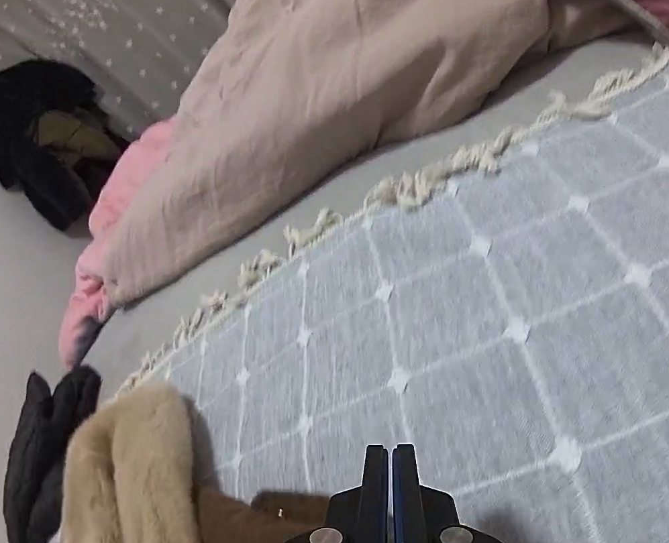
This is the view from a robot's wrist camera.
If you measured from the camera, would the surface at (437, 409) or the surface at (223, 247) be closer? The surface at (437, 409)
Say how far the surface at (398, 499) is from the surface at (304, 302). 25.3 centimeters
what depth is the surface at (485, 279) at 23.1 centimeters
How far away does the surface at (304, 302) sit from the point where this was shot? 33.2 centimeters
Out of the surface at (396, 349) and the surface at (593, 517), which one is the farther away? The surface at (396, 349)
Depth estimate for the surface at (398, 499), please. 8.4 centimeters
